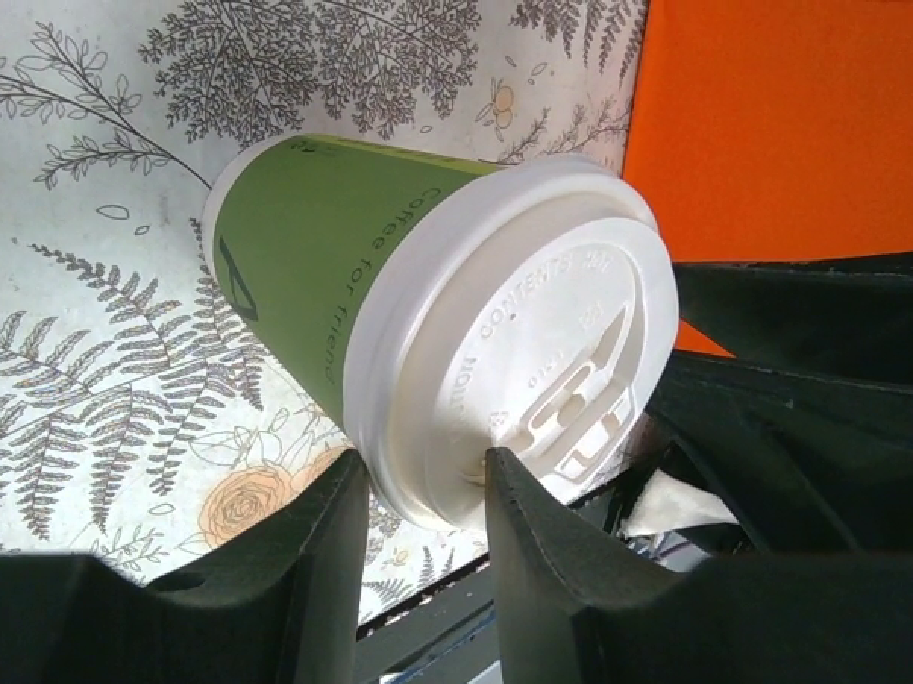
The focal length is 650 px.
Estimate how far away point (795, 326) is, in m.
0.187
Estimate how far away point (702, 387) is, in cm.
16.6
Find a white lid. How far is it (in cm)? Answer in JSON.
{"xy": [513, 337], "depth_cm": 12.9}
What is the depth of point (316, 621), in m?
0.081
